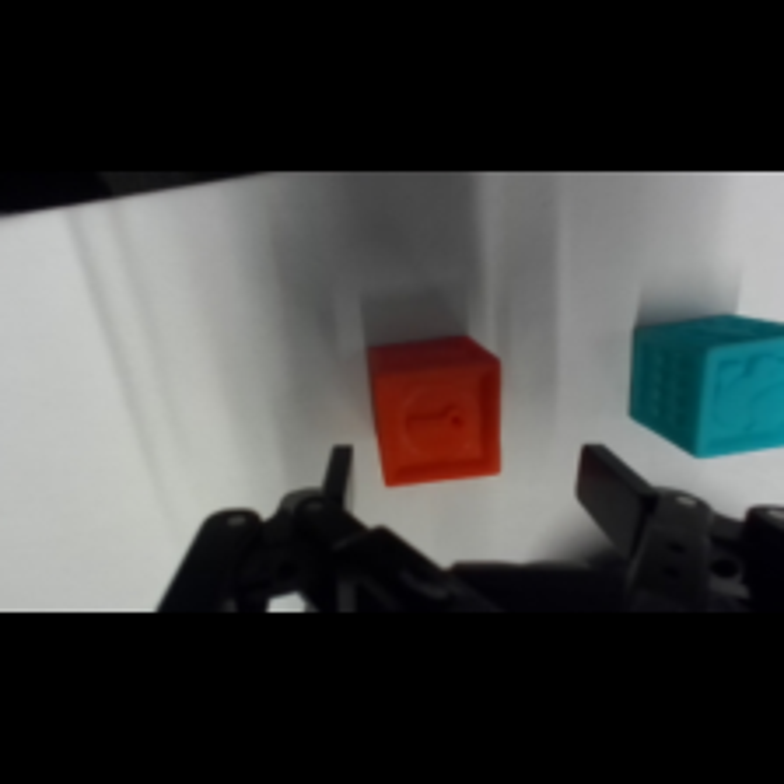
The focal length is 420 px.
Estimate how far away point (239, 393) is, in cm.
22.9
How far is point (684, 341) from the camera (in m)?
0.208
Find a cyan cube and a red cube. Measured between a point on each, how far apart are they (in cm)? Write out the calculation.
Cyan cube: pixel (715, 386), depth ≈ 19.5 cm
Red cube: pixel (435, 404), depth ≈ 19.0 cm
Offset in the image plane ≈ 13.0 cm
Depth offset = 19.5 - 19.0 = 0.5 cm
Straight-line distance = √(offset in the image plane² + depth offset²) = √(13.0² + 0.5²) = 13.0 cm
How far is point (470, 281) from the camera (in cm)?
22.1
